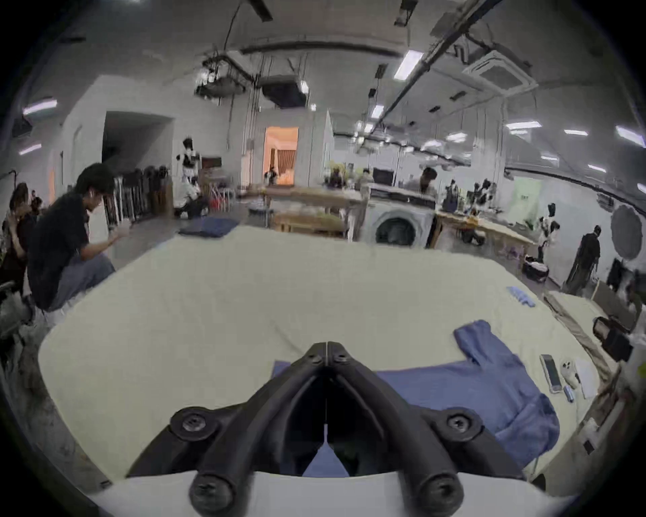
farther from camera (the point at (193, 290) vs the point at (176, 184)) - The point at (176, 184)
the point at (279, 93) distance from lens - 3.87m
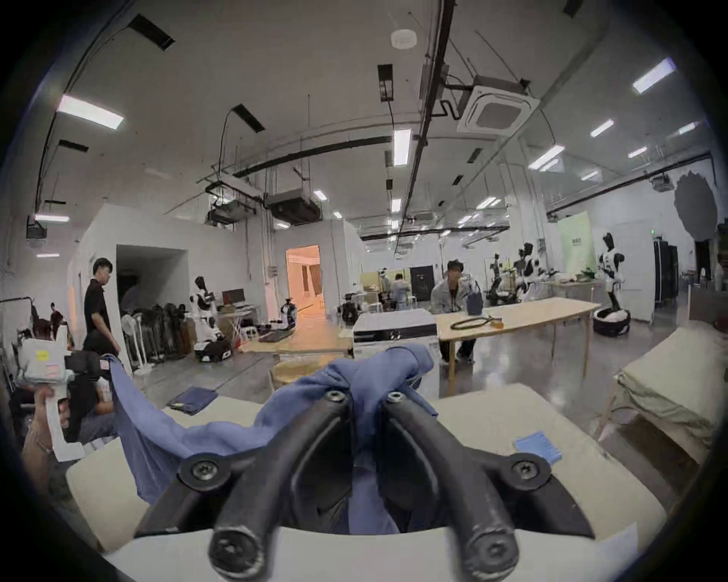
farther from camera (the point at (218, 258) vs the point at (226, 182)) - The point at (218, 258)
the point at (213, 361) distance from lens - 3.12m
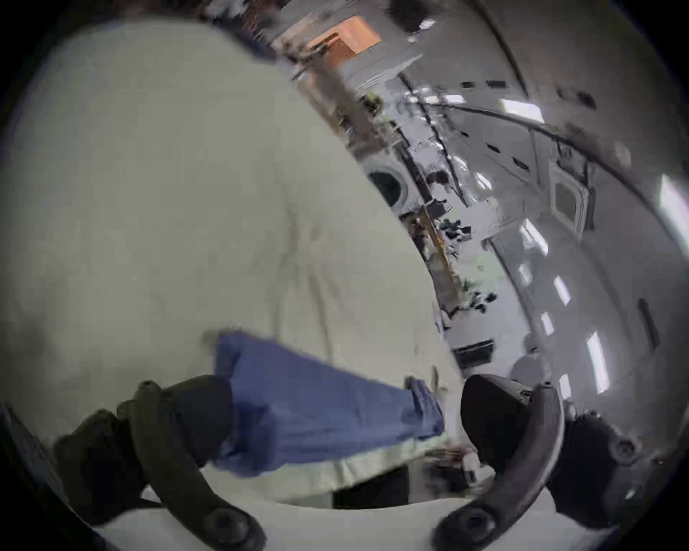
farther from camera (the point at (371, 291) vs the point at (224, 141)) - The point at (371, 291)
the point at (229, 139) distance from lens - 0.21m
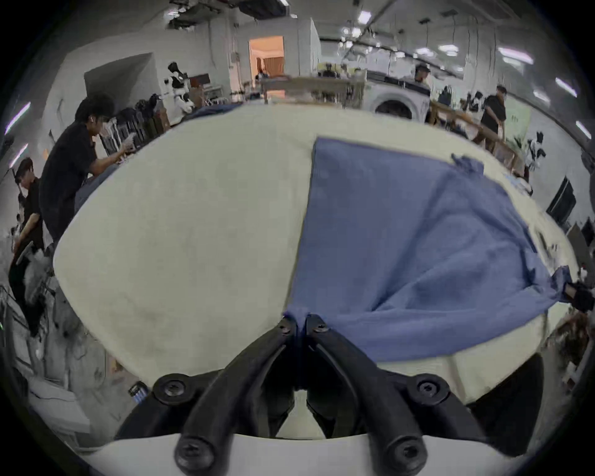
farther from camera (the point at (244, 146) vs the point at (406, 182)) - The point at (244, 146)
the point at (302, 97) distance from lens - 1.53m
